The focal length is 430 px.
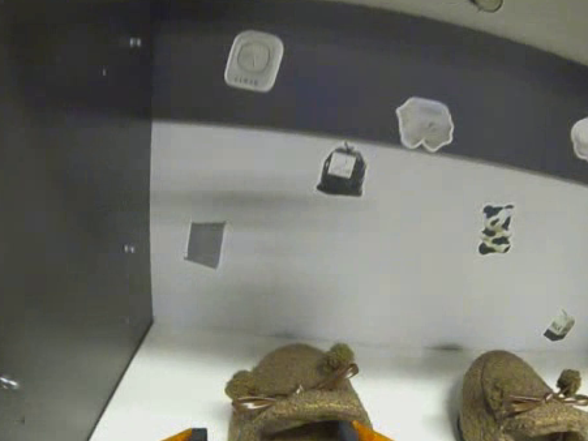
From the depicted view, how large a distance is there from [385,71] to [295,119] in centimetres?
8.1

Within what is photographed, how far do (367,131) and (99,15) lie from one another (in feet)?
0.682

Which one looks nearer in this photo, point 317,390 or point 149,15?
point 317,390

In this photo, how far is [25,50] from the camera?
13.2cm

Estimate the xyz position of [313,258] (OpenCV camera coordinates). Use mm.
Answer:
(16, 36, 346)

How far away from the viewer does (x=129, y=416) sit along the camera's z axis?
250 mm

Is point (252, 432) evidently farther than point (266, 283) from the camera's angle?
No

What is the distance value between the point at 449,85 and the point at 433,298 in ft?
0.683

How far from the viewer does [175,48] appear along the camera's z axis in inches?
11.19

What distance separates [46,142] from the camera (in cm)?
16.4

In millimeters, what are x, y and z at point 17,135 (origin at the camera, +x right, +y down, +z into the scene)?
(-112, -42, 140)

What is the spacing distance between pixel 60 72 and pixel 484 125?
29.5 centimetres

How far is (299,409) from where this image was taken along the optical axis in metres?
0.182

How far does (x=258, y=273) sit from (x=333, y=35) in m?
0.226

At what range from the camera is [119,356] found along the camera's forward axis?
0.281m

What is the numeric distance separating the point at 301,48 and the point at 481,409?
313 millimetres

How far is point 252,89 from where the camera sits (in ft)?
0.975

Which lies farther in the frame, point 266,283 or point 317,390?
point 266,283

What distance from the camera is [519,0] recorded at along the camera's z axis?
262 mm

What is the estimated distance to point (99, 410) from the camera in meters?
0.240

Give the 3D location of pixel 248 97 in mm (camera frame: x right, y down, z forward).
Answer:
(-33, -105, 299)

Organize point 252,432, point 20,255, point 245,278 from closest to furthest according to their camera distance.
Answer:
point 20,255
point 252,432
point 245,278

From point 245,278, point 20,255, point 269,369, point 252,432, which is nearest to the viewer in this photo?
point 20,255
